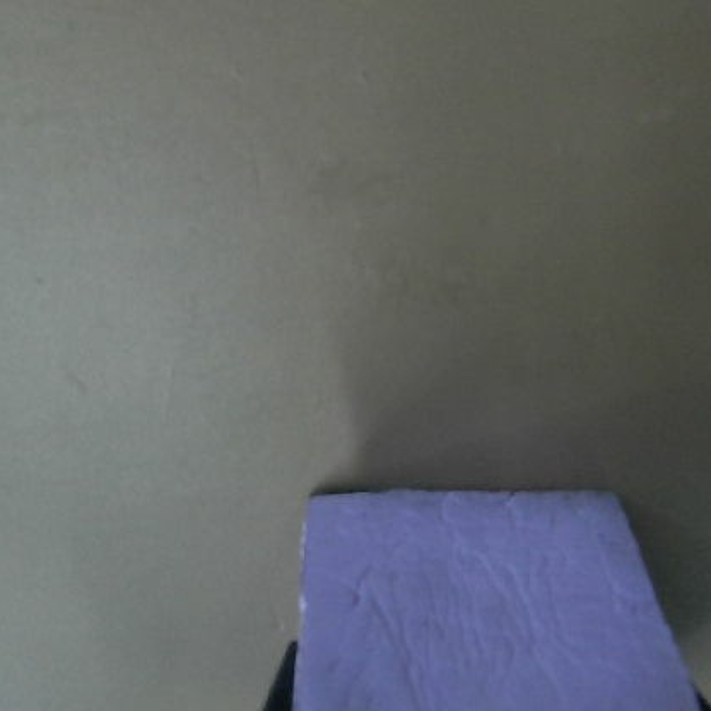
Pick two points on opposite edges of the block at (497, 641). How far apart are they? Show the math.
Real size ≈ 5.8 cm
Opposite edges: (299, 641), (674, 641)
Apparent size = 674 - 299 = 375 px
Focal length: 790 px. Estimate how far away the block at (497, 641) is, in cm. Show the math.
Depth = focal length × real size / apparent size = 790 × 5.8 / 375 = 12.2 cm
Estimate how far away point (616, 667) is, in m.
0.12
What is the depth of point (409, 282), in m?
0.14
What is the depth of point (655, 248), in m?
0.14
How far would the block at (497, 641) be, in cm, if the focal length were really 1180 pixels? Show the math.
Depth = focal length × real size / apparent size = 1180 × 5.8 / 375 = 18.3 cm
